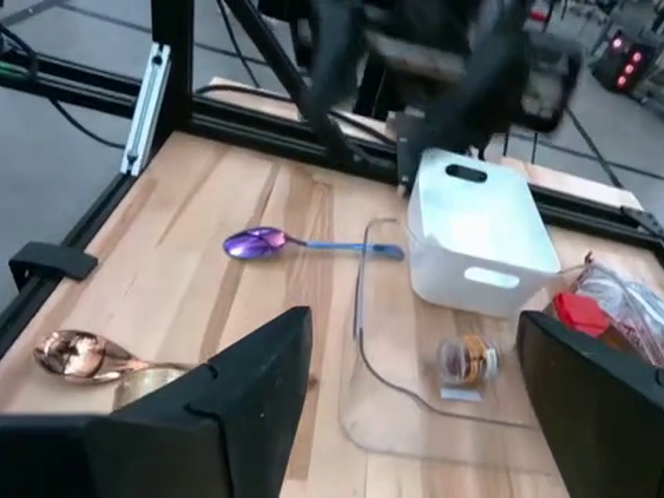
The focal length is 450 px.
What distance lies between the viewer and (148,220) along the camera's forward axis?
0.485 m

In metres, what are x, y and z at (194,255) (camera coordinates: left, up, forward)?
(0.135, -0.006, 0.462)

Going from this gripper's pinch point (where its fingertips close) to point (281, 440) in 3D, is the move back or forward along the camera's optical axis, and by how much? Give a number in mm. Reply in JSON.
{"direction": "back", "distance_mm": 23}

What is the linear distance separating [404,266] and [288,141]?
24.7 cm

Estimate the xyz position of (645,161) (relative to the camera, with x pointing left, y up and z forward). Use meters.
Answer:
(-2.483, 0.698, 3.313)

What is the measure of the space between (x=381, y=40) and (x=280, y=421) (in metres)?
0.246

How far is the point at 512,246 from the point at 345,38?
0.350m

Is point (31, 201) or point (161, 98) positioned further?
point (31, 201)

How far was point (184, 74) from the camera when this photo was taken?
1.865ft

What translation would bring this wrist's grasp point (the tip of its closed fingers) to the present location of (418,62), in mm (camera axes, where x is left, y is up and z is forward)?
(-30, 130, 156)

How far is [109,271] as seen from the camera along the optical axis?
1.398 ft

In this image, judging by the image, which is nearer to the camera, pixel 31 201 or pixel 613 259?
pixel 613 259

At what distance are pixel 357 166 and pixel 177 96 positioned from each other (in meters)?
0.245

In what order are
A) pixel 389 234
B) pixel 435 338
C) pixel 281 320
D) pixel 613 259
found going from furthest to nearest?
pixel 613 259, pixel 389 234, pixel 435 338, pixel 281 320

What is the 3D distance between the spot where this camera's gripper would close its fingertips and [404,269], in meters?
0.406

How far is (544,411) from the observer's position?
8.8 cm

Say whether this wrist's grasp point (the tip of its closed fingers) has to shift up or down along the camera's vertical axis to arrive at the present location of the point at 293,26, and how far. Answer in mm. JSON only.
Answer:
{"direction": "up", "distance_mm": 165}

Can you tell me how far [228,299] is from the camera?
0.430 meters

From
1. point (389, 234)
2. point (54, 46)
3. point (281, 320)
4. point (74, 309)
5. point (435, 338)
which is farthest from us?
point (54, 46)

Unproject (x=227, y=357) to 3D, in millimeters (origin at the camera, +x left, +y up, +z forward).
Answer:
(18, -19, 79)

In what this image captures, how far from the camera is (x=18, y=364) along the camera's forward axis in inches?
13.74

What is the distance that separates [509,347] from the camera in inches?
17.86

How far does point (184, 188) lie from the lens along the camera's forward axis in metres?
0.535

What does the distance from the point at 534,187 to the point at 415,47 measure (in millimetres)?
502

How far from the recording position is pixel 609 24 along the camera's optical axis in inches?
176.07

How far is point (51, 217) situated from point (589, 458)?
187.9 cm

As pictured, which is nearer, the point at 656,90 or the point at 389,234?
the point at 389,234
